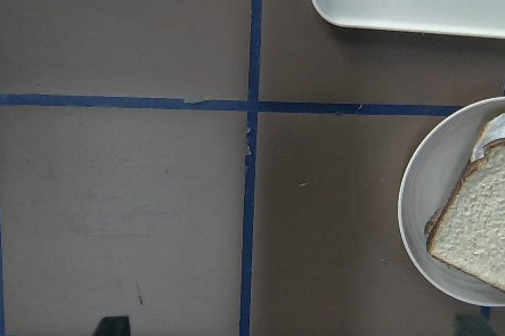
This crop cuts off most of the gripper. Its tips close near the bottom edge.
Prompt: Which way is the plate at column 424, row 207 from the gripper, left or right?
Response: right

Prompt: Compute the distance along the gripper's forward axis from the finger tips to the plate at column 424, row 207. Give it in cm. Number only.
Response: 34.3

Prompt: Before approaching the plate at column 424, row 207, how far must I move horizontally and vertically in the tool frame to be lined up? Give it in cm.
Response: right: 15.6, then down: 4.6

